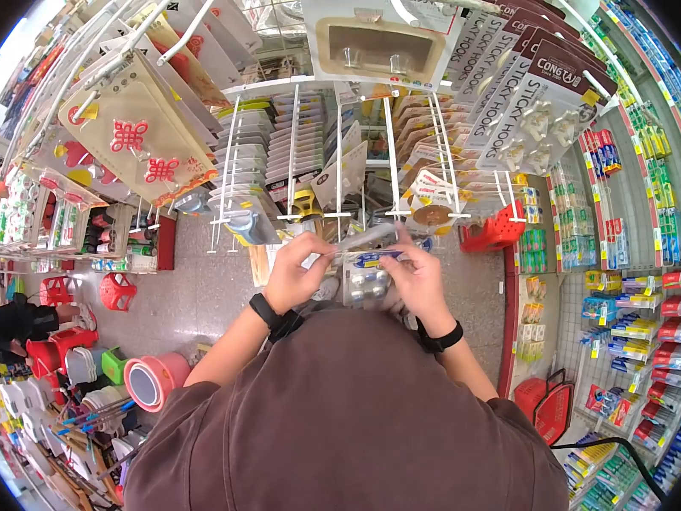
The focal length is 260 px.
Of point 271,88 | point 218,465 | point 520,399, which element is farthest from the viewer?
point 520,399

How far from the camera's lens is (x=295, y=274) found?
1.219 feet

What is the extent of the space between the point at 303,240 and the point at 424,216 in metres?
0.248

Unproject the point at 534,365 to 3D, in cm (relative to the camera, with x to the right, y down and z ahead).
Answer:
(130.9, 73.3, 129.5)

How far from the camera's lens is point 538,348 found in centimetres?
118.7

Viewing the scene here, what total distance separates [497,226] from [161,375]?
214.7cm

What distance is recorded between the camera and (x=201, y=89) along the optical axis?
0.253m

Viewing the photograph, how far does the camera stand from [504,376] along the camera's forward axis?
1.353 metres

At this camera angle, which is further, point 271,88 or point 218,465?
point 271,88

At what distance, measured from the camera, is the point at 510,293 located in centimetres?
145.9

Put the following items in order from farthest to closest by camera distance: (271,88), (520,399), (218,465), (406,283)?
(520,399) → (271,88) → (406,283) → (218,465)

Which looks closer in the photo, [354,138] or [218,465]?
[218,465]

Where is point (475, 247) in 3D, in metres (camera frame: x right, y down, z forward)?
(0.846, -0.055, 1.495)

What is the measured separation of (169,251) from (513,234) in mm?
2144

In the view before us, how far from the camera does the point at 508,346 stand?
1.385 m

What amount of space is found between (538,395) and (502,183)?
1.462 m

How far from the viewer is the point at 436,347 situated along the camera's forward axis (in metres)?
0.354

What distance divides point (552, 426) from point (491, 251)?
132.0cm

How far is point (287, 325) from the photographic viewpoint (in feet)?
1.356

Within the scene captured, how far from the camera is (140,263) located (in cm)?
142.2

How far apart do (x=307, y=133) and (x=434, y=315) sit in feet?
1.214

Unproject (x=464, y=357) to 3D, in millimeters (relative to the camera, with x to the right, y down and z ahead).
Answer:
(192, 157, 354)

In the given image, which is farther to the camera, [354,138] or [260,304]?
[354,138]
